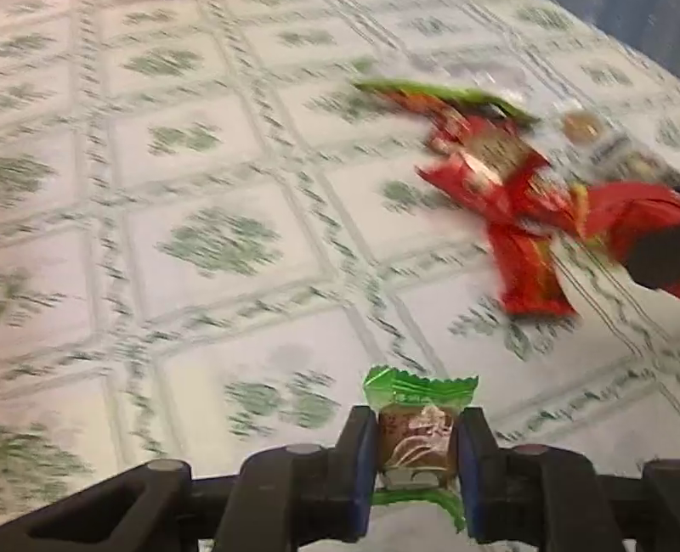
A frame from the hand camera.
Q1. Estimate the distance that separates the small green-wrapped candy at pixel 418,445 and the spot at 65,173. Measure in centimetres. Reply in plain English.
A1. The distance is about 25.8 centimeters.

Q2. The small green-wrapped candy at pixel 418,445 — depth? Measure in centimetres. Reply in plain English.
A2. About 13.7 centimeters.

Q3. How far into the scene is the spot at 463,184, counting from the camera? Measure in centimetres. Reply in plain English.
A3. That's 28.8 centimeters.

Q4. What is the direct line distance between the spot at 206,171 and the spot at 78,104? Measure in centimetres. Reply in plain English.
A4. ~11.4 centimeters

